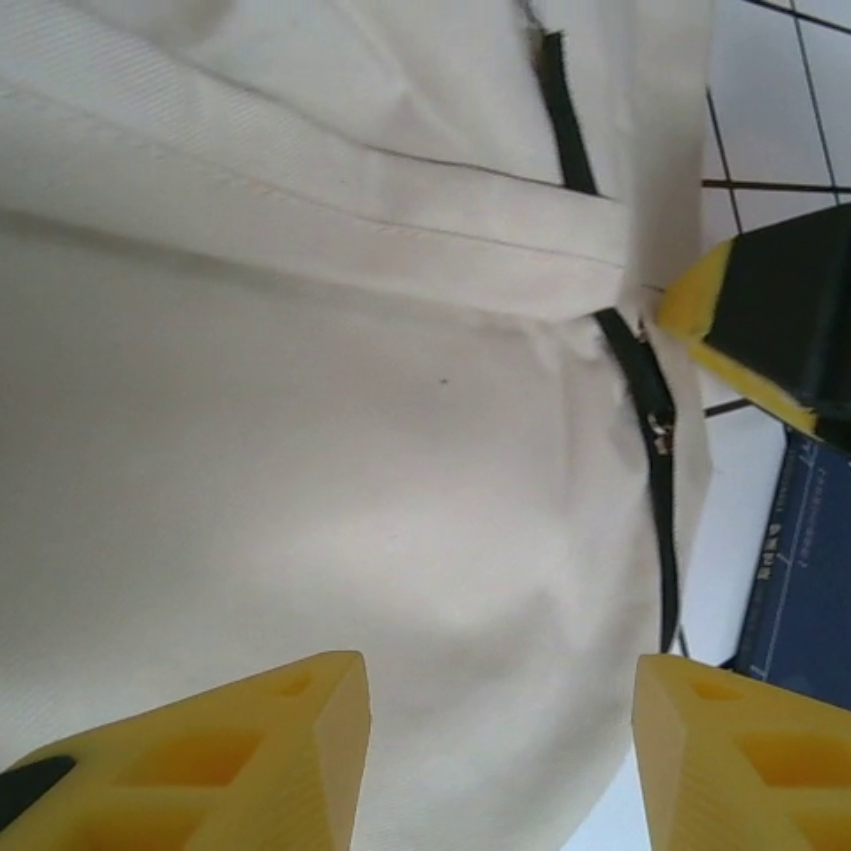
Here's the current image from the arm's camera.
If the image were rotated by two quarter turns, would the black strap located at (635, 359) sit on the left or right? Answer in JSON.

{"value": "left"}

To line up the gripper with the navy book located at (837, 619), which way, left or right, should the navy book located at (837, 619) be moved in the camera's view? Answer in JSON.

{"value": "left"}

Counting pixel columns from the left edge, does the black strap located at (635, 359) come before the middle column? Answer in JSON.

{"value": "no"}

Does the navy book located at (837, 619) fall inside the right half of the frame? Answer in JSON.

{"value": "yes"}

